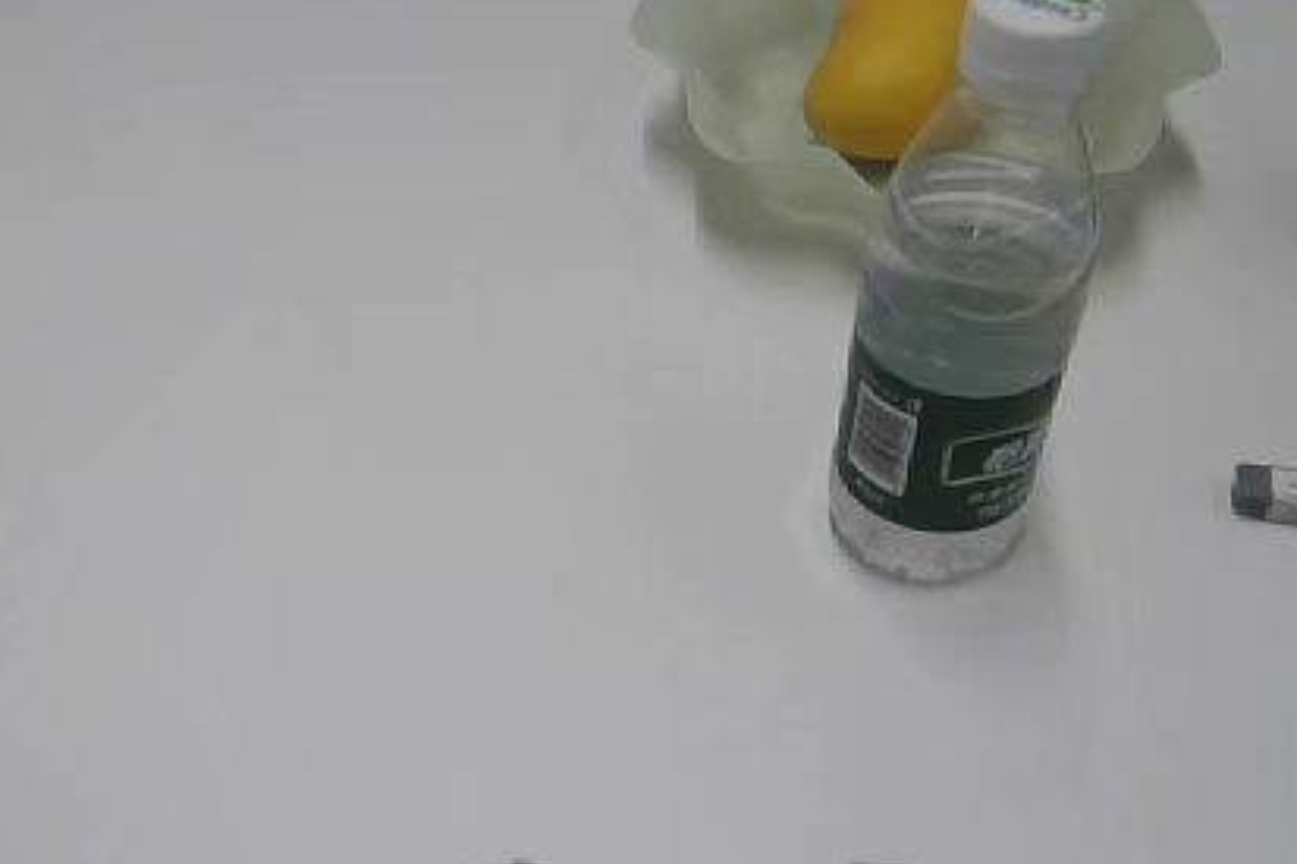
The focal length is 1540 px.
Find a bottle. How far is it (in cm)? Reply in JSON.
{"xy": [984, 243], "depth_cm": 37.4}
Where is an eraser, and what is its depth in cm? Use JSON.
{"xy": [1270, 494], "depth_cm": 47.0}
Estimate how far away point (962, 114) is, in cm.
37.1
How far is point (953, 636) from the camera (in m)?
0.444
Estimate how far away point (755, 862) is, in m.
0.394
